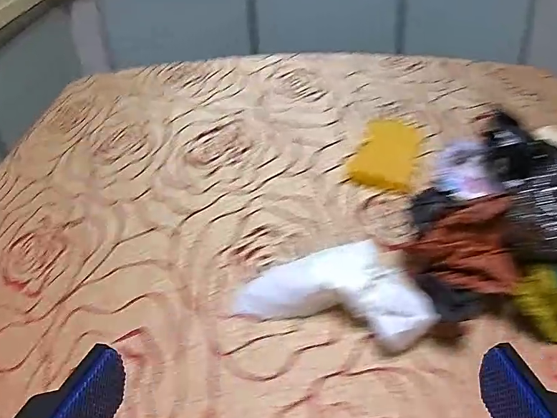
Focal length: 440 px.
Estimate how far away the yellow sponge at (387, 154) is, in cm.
33.8
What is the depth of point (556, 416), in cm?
7.3
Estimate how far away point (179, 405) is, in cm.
20.1
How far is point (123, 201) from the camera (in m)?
0.32
